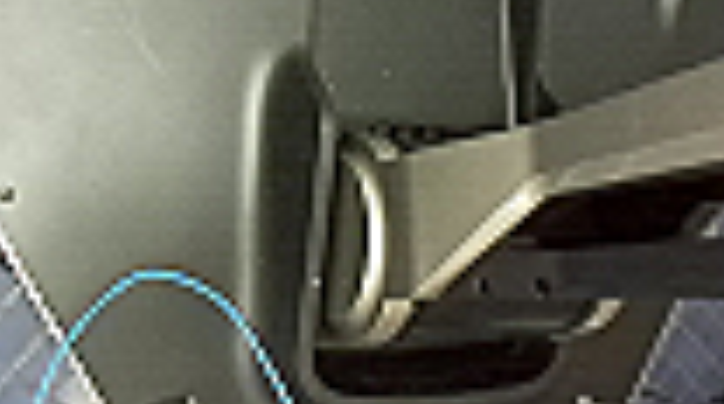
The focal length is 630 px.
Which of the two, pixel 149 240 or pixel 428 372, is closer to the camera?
pixel 149 240

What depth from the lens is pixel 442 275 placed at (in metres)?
0.31

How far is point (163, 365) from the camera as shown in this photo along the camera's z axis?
360 mm

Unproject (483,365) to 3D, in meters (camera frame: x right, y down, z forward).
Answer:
(0.087, 0.119, 0.477)

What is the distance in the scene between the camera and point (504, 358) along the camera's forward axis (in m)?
0.48

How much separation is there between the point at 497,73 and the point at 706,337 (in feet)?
2.68

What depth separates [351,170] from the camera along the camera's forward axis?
14.20 inches

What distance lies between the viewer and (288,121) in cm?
38.1

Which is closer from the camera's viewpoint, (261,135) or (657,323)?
(261,135)

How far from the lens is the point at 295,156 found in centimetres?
37.5

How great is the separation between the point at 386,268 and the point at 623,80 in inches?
12.14

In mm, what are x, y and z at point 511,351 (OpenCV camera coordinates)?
(109, 112, 490)

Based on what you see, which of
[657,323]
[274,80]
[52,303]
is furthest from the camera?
[657,323]

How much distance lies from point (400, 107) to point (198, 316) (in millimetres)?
214

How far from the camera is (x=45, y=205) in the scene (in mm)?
332

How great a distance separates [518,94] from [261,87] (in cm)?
22.2

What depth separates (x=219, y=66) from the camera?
0.38 metres
